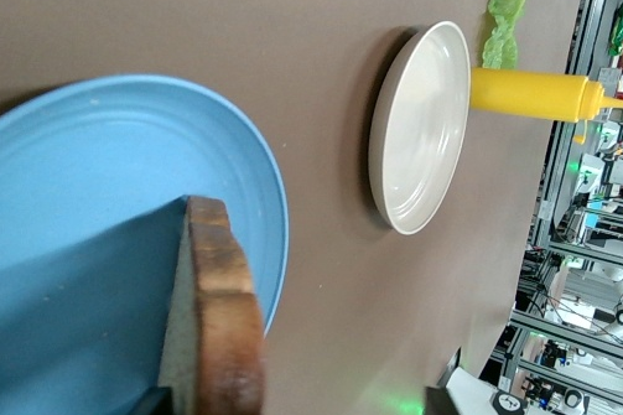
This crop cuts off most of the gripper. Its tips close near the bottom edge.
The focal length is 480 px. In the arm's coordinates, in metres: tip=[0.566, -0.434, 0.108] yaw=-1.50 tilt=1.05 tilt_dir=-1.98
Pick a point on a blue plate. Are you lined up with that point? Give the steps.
Blue plate: pixel (58, 208)
Going straight down, the gripper lands at: (109, 299)
Error right in the picture ≈ -0.008 m
Error up in the picture ≈ 0.049 m
Picture right, in the arm's axes = (cos(yaw), sin(yaw)) = (cos(-1.50), sin(-1.50)) = (0.071, -0.997)
Picture up, in the arm's axes = (-sin(yaw), cos(yaw)) = (0.997, 0.071)
Move = error right × picture right + error up × picture up = -0.008 × (0.071, -0.997) + 0.049 × (0.997, 0.071) = (0.048, 0.011) m
Goal = tip + move = (0.566, -0.434) + (0.048, 0.011) = (0.614, -0.423) m
Length of the move = √(0.048² + 0.011²) = 0.049 m
Lined up (within 0.02 m)? 0.049 ≥ 0.02, so no
